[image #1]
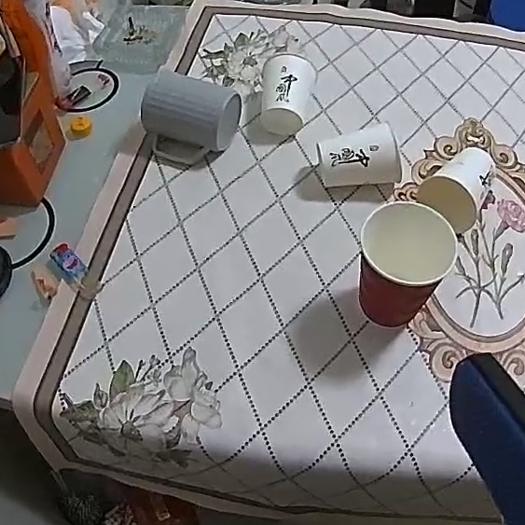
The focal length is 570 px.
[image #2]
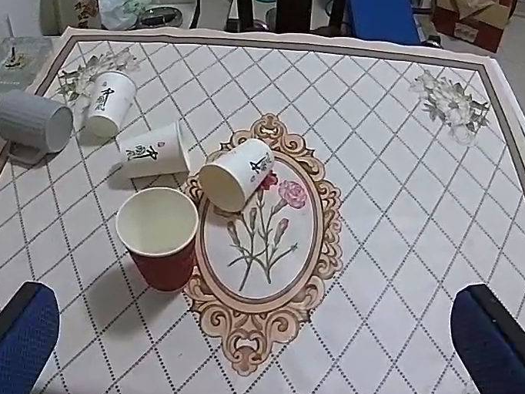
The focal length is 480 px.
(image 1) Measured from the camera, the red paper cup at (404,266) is 47.7 cm away.
